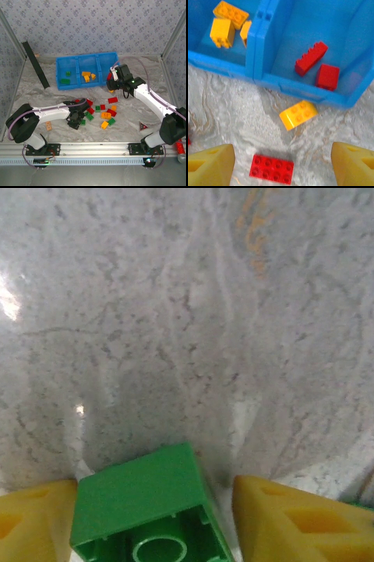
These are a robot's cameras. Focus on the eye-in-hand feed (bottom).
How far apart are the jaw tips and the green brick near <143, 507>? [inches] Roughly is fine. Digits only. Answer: 1
